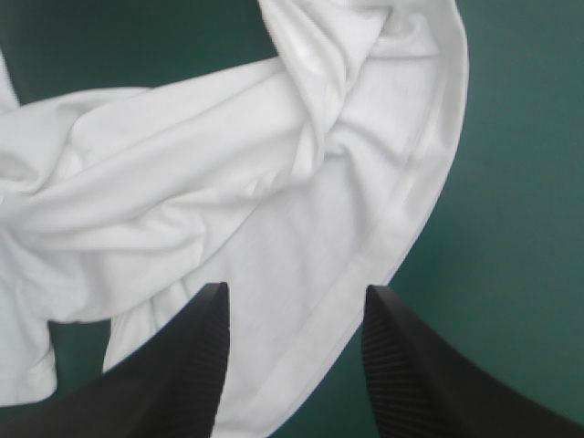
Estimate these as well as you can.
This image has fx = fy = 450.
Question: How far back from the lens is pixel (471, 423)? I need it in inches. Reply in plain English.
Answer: 2.5 inches or so.

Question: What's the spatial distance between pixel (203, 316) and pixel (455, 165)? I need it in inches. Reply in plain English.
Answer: Estimated: 7.0 inches.

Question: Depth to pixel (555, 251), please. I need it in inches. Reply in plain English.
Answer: It's 9.0 inches away.

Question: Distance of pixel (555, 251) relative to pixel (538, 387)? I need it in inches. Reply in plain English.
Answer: I'd say 2.8 inches.

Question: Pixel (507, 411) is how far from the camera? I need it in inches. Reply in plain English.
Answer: Maybe 2.6 inches.

